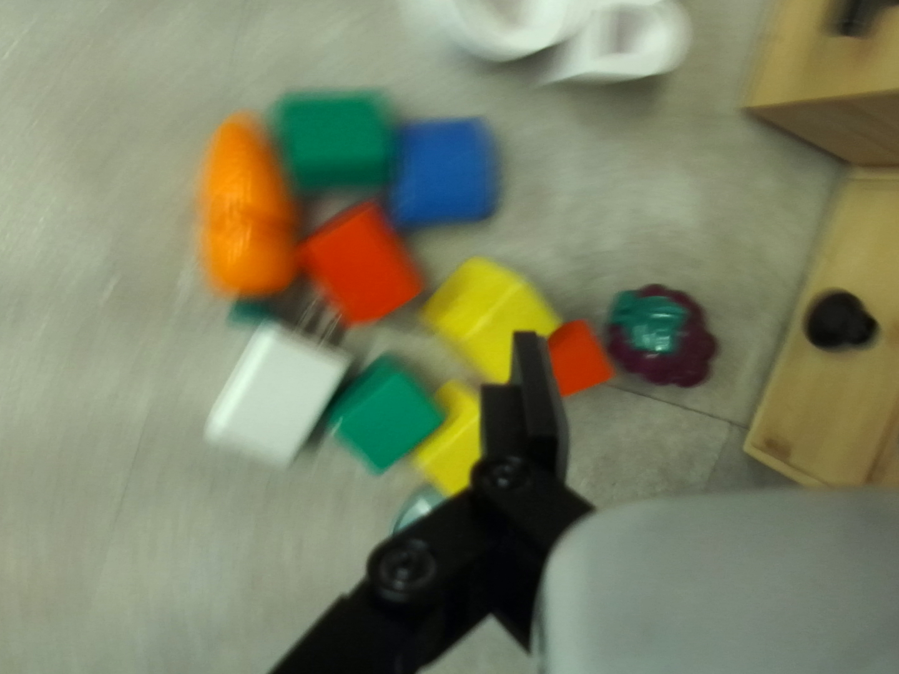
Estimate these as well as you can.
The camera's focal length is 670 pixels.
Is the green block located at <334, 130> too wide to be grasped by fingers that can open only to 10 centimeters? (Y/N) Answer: N.
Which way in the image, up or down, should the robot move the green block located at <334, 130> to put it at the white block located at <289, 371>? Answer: Down.
